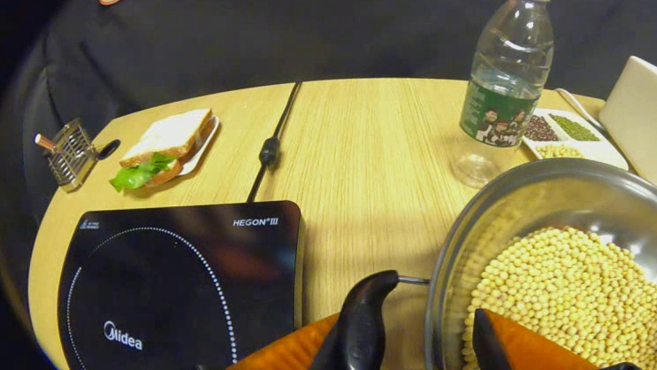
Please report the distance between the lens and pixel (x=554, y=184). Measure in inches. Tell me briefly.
Roughly 6.1 inches from the viewpoint.
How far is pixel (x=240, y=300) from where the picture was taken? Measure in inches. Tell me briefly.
Looks like 5.7 inches.
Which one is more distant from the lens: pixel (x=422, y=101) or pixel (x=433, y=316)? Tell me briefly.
Pixel (x=422, y=101) is the farther one.
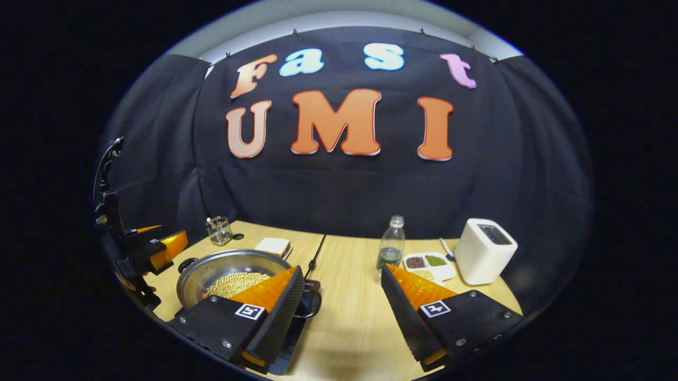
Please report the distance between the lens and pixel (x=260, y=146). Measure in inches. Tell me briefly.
Roughly 26.1 inches from the viewpoint.
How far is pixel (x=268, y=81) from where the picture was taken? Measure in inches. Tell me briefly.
Looks like 22.2 inches.
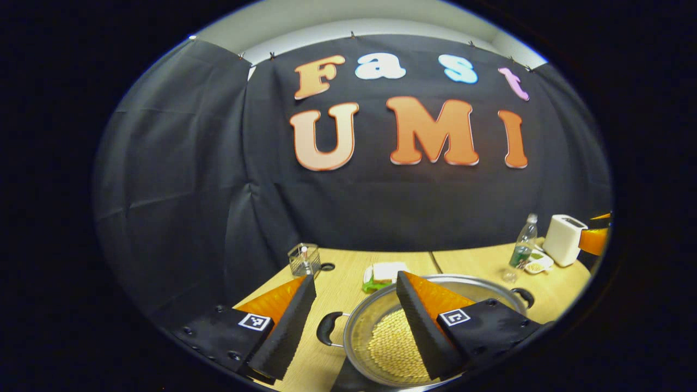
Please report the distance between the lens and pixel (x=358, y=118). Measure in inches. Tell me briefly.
Roughly 25.3 inches from the viewpoint.
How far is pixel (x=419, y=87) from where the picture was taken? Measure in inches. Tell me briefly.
Looks like 21.0 inches.
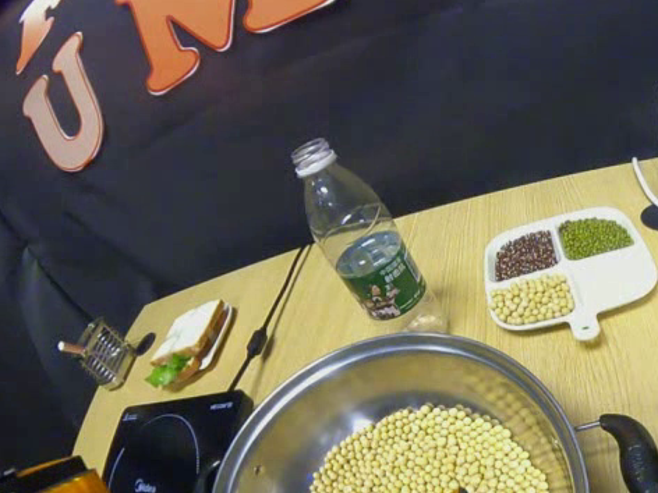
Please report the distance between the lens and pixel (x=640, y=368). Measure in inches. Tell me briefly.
Roughly 9.4 inches from the viewpoint.
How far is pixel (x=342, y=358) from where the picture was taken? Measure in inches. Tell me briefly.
Looks like 13.0 inches.
